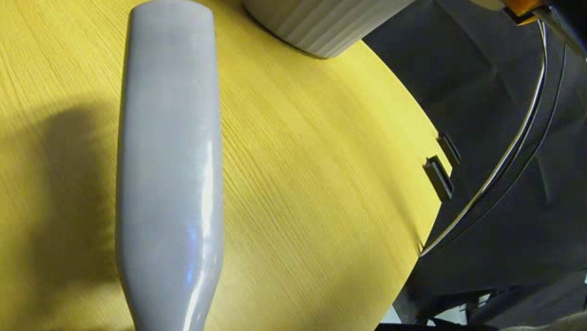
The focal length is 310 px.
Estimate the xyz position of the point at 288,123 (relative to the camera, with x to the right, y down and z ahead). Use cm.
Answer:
(-0.4, -4.7, 30.6)

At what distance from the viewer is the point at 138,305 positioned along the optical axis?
73 millimetres

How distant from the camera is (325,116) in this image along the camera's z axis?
1.158 ft

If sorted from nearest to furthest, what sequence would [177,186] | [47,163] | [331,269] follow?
[177,186]
[47,163]
[331,269]

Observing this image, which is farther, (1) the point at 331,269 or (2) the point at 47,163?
(1) the point at 331,269

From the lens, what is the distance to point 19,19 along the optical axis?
184 millimetres

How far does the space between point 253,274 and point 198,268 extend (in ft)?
0.450

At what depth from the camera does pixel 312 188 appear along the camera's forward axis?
286mm

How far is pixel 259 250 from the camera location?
0.722ft

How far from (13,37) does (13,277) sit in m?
0.245

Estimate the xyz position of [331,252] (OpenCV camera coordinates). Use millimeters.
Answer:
(38, 84, 266)

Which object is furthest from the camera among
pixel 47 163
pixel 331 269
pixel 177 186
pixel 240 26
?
pixel 240 26

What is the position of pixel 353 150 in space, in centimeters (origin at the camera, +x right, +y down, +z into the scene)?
(7.2, -2.1, 35.7)

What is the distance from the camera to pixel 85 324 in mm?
123

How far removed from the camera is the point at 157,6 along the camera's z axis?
10.4cm

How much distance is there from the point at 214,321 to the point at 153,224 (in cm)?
13.5

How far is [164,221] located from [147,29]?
0.271ft

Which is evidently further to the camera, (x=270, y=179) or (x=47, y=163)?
(x=270, y=179)

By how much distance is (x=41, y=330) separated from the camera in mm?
104

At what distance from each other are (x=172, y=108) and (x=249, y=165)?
0.159m

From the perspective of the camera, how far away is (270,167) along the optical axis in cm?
26.4

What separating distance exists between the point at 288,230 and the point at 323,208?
5.2 cm

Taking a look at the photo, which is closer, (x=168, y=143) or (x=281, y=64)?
(x=168, y=143)
